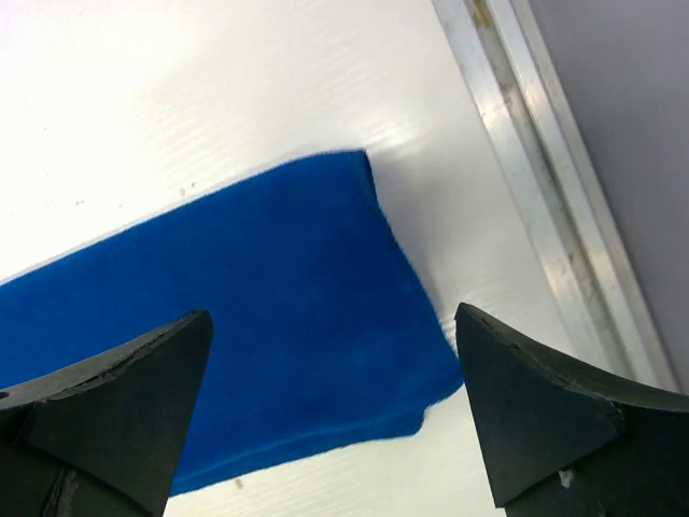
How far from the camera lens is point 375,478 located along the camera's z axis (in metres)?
0.228

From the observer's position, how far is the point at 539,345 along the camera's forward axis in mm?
104

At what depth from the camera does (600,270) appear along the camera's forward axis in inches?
8.36

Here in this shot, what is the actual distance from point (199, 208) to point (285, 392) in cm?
10.1

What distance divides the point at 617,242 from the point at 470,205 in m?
0.080

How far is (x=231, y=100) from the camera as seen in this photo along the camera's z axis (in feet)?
0.655

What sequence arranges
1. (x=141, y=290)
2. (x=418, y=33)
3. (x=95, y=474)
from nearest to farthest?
(x=95, y=474) < (x=418, y=33) < (x=141, y=290)

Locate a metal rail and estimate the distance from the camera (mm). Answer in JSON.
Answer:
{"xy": [549, 183], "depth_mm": 207}

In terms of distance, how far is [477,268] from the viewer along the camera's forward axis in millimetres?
204

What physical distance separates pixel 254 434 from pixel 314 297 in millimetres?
81

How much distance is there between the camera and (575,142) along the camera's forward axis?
0.205 m

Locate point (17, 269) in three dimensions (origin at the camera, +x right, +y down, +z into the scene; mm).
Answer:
(-174, 4, 223)

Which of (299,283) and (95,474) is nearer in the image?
(95,474)

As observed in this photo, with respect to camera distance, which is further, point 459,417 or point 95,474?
point 459,417

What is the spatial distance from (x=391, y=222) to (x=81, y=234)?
0.158m

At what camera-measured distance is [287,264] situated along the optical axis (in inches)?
8.14

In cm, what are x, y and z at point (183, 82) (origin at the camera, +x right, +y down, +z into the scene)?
(-7.7, -8.5, 20.0)

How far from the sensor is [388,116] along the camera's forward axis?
0.642ft
